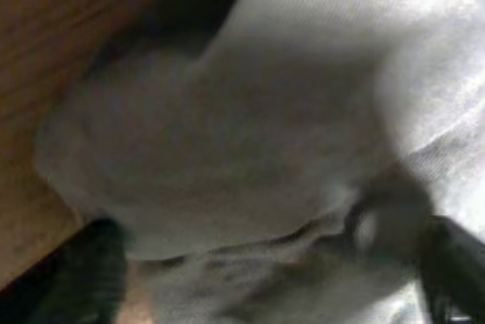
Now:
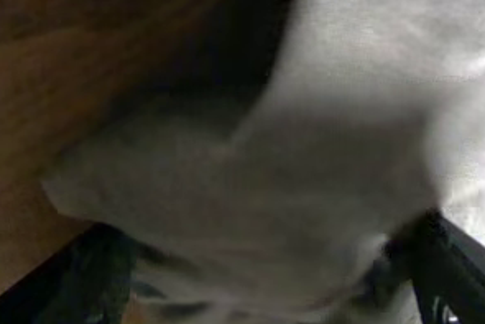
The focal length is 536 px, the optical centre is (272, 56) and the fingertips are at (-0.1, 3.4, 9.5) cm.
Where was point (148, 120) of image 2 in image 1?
[135, 58]
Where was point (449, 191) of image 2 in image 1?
[416, 127]
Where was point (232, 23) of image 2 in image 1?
out of view
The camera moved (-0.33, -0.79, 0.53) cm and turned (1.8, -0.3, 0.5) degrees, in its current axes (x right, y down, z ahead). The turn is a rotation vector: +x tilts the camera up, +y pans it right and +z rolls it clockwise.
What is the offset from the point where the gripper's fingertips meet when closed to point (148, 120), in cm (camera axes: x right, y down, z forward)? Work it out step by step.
Same point in image 1: (135, 58)
Lens distortion: small
Corrected for the turn = (135, 58) rotated by (-1.8, 0.3, -0.5) degrees = (138, 76)
Shift in y = 76 - 120 = -44 px
Pixels from centre = 76 - 56 = 20 px
Depth = (focal length · move down - pixels from centre · move ahead) / shift = (536 · (-0.79) - 20 · 0.53) / (-44) = (-423.44 - 10.6) / (-44) = -434.04 / (-44) = 9.9 cm
Right of the camera = (x - centre x) · depth / focal length = (148 - 272) · 9.9 / 536 = -2.3 cm
Down from the camera = (y - centre y) · depth / focal length = (120 - 56) · 9.9 / 536 = 1.2 cm
Offset = (right, down, depth) - fingertips = (-2.3, 1.2, 9.9) - (-0.1, 3.4, 9.5) = (-2.2, -2.2, 0.4) cm
Between the fingers? maybe
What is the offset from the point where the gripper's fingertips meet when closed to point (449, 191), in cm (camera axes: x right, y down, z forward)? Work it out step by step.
Same point in image 1: (416, 127)
Lens distortion: small
Corrected for the turn = (416, 127) rotated by (-1.8, 0.3, -0.5) degrees = (420, 143)
Shift in y = 143 - 191 = -48 px
Pixels from centre = 143 - 56 = 87 px
Depth = (focal length · move down - pixels from centre · move ahead) / shift = (536 · (-0.79) - 87 · 0.53) / (-48) = (-423.44 - 46.11) / (-48) = -469.55 / (-48) = 9.8 cm
Right of the camera = (x - centre x) · depth / focal length = (449 - 272) · 9.8 / 536 = 3.2 cm
Down from the camera = (y - centre y) · depth / focal length = (191 - 56) · 9.8 / 536 = 2.5 cm
Offset = (right, down, depth) - fingertips = (3.2, 2.5, 9.8) - (-0.1, 3.4, 9.5) = (3.3, -0.9, 0.3) cm
Between the fingers? maybe
